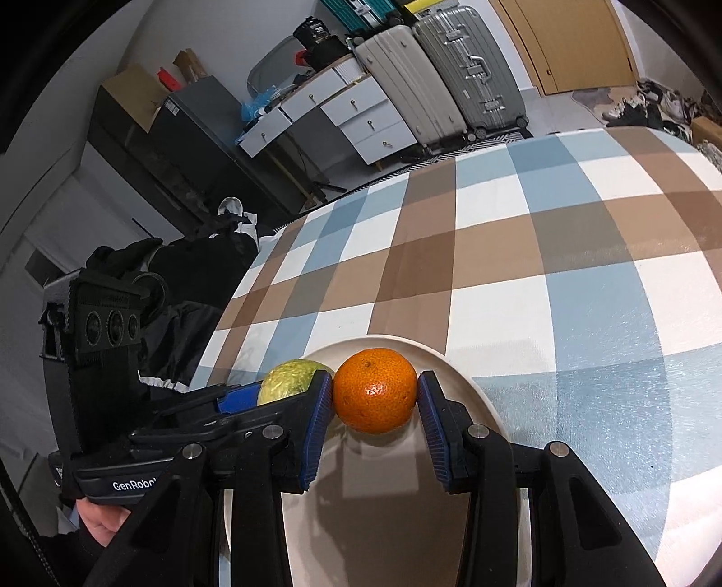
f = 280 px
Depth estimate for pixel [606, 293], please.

Somewhere near 12.9cm.

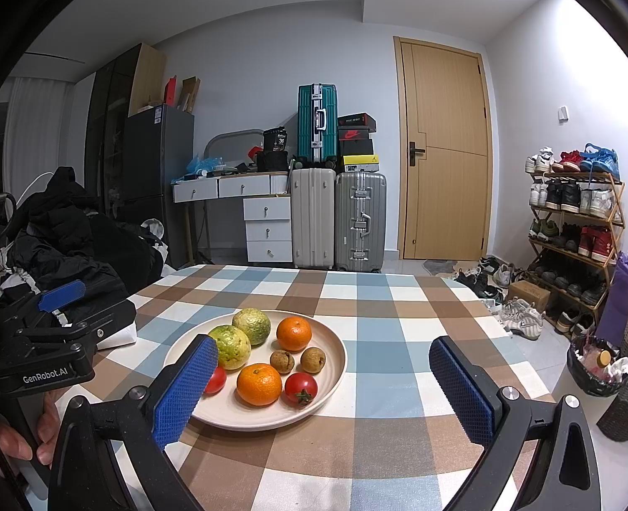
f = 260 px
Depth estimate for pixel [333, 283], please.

Somewhere near 57.2cm.

